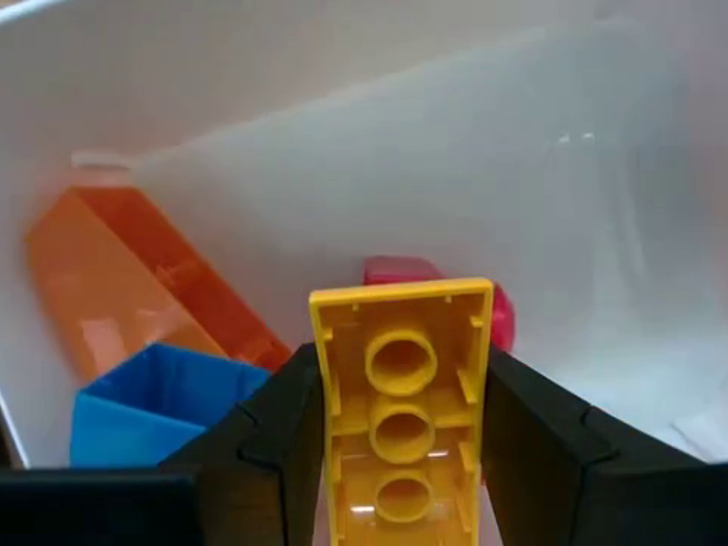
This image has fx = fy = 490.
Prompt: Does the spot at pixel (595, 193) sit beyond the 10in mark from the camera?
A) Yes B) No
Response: B

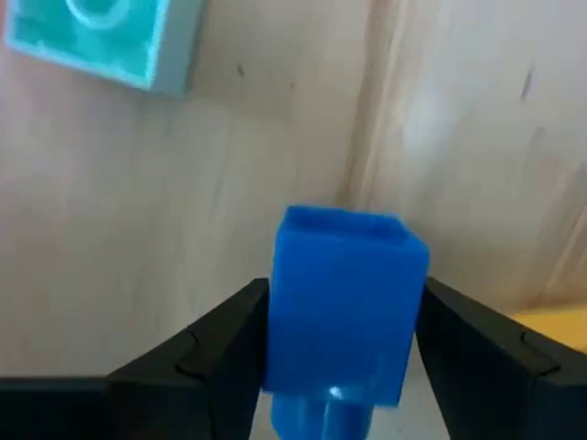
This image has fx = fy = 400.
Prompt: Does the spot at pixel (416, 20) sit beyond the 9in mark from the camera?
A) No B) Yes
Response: A

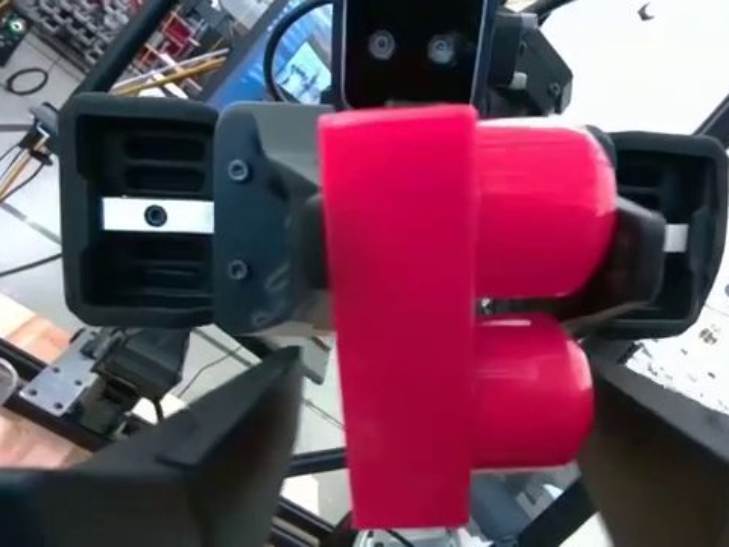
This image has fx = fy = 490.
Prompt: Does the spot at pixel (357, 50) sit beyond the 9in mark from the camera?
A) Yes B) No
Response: B

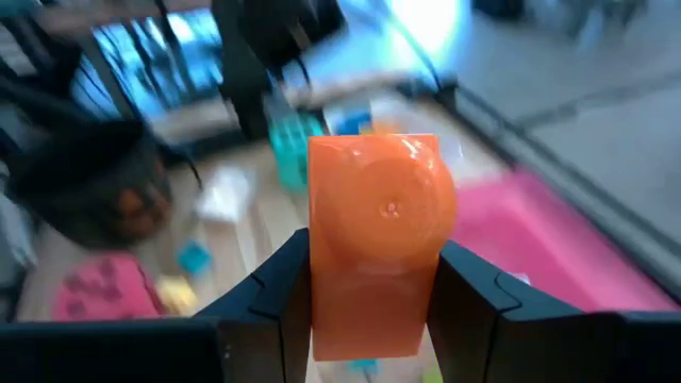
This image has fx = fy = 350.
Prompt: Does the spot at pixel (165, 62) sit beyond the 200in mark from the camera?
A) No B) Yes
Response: A

